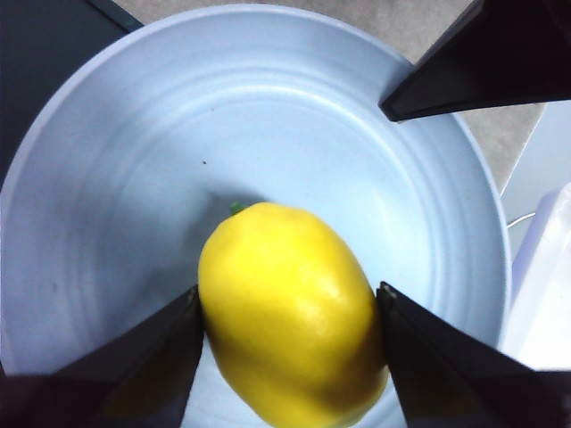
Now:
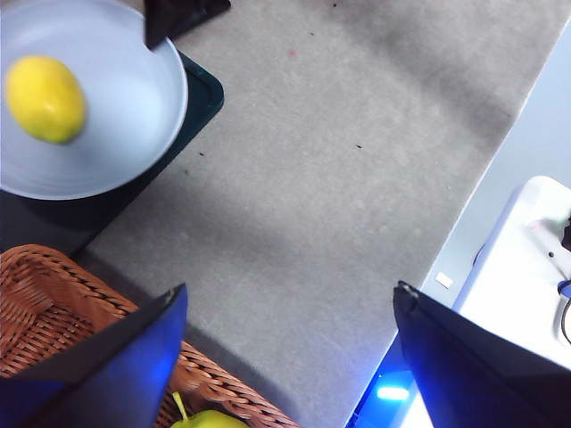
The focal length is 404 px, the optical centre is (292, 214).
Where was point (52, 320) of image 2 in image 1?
out of view
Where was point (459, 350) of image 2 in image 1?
on the gripper
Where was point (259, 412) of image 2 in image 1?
out of view
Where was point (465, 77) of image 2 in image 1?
hidden
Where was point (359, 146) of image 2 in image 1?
hidden
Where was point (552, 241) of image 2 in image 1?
out of view
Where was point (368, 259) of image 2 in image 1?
hidden
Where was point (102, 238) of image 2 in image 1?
out of view
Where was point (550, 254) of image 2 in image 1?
out of view
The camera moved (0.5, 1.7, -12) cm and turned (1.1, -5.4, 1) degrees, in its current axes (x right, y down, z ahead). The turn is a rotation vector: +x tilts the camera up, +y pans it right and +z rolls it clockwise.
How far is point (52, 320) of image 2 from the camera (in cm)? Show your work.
In image 1: out of view, so can't triangulate
Estimated depth ≈ 34.2 cm
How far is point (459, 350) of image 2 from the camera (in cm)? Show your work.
In image 1: it moves with the camera, so can't triangulate
Estimated depth ≈ 7.7 cm
